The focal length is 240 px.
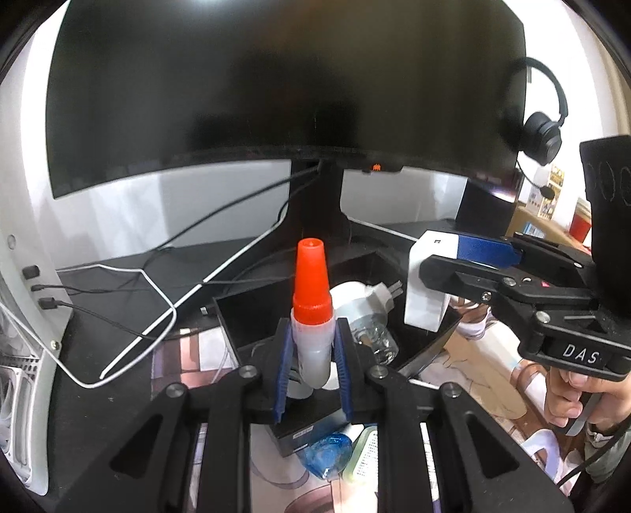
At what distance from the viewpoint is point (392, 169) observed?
0.721 feet

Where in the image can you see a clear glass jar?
(377, 339)

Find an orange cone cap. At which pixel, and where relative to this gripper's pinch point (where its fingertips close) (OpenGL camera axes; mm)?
(312, 312), offset (0, 14, 30)

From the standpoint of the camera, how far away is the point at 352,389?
0.070m

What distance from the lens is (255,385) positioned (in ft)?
0.240

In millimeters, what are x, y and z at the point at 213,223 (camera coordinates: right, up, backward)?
(-227, 88, -514)

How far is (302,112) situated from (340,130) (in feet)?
0.120

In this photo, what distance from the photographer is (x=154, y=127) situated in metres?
0.129

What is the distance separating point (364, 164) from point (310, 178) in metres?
0.153

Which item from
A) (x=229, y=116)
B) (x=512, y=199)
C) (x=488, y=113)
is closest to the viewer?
(x=229, y=116)

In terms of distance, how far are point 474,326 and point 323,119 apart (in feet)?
0.984

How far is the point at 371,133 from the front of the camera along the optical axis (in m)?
0.191

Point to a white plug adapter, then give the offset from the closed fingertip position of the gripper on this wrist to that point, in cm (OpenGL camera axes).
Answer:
[369, 294], offset (5.1, 0.5, -8.4)

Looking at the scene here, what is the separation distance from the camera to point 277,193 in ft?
1.732

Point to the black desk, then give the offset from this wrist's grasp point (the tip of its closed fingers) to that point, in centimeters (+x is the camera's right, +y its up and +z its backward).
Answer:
[130,284], offset (-26.6, 0.2, -14.7)

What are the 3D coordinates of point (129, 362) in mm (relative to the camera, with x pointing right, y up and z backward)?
(-190, -103, -179)

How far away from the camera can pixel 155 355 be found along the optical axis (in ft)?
0.645

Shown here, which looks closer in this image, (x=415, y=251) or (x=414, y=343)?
(x=415, y=251)

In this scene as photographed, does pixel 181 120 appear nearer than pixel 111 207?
Yes

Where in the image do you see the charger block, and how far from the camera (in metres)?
[424, 307], 0.128 metres

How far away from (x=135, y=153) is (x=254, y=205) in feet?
1.302

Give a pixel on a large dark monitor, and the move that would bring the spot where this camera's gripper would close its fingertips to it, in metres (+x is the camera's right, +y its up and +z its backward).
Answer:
[276, 87], offset (-0.027, 0.165, -0.015)

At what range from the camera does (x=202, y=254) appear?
0.359 meters
